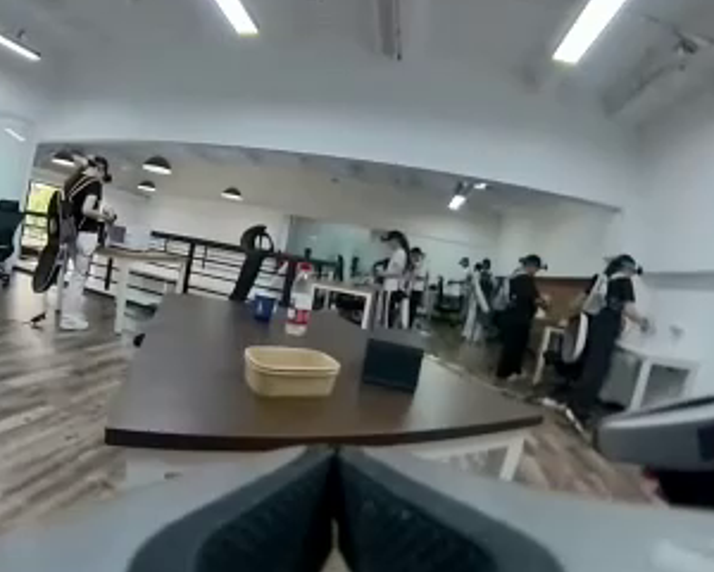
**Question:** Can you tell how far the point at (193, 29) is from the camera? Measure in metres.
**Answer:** Along the camera's viewing axis, the point at (193, 29) is 3.622 metres out.

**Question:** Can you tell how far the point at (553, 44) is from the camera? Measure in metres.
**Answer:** Along the camera's viewing axis, the point at (553, 44) is 2.801 metres out.

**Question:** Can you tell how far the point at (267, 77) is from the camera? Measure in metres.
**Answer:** Along the camera's viewing axis, the point at (267, 77) is 3.734 metres out.

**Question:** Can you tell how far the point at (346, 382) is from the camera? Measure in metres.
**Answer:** Along the camera's viewing axis, the point at (346, 382) is 0.761 metres out.

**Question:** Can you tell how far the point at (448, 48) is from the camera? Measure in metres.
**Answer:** Along the camera's viewing axis, the point at (448, 48) is 3.395 metres out.

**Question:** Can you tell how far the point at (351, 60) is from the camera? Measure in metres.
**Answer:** Along the camera's viewing axis, the point at (351, 60) is 3.657 metres out.

